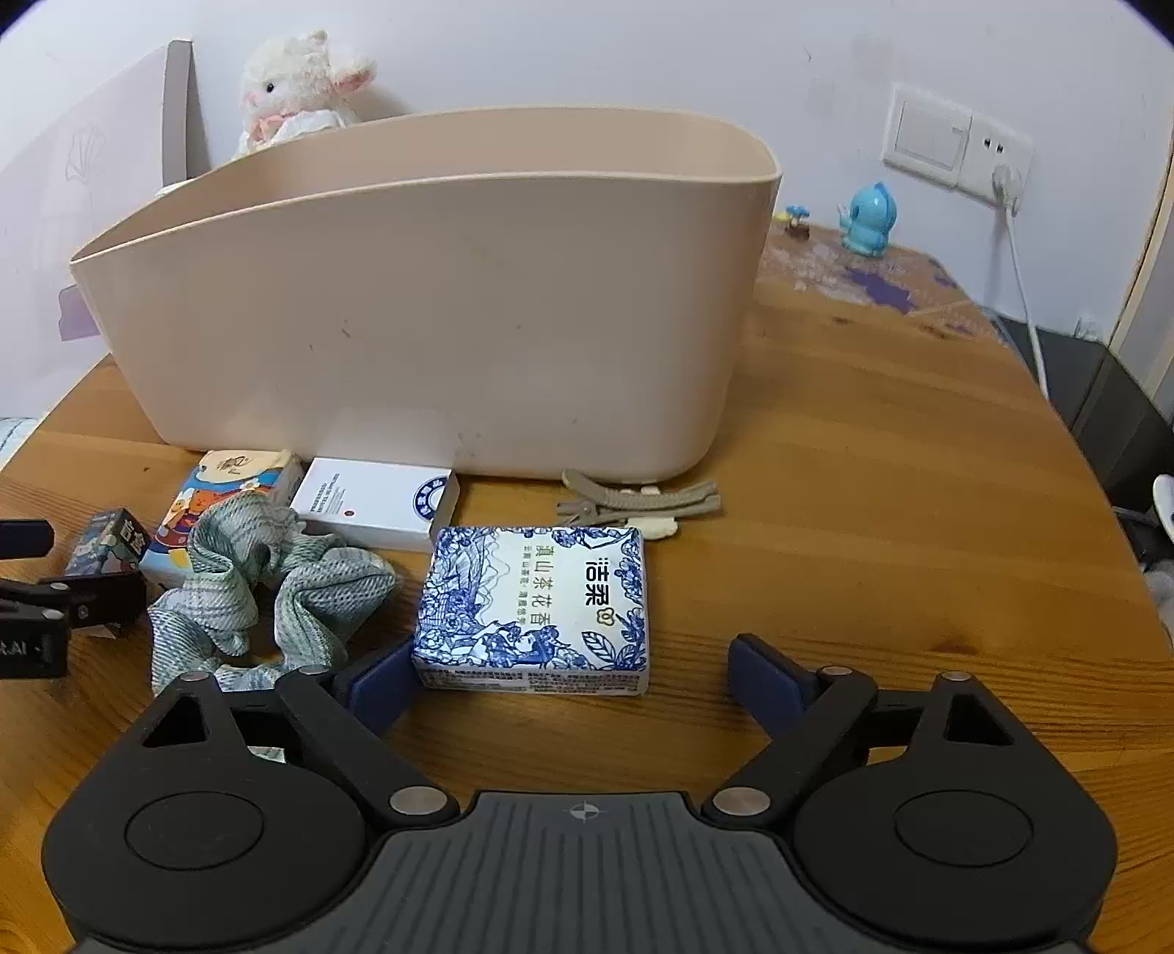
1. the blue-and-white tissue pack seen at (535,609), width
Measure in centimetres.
6.4 centimetres
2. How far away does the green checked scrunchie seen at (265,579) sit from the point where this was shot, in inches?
5.7 inches
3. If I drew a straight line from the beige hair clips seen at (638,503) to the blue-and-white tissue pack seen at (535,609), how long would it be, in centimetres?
6.3 centimetres
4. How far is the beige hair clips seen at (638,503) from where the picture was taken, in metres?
0.193 metres
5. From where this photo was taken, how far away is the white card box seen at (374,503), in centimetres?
18.3 centimetres
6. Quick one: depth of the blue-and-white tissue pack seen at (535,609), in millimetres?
147 millimetres
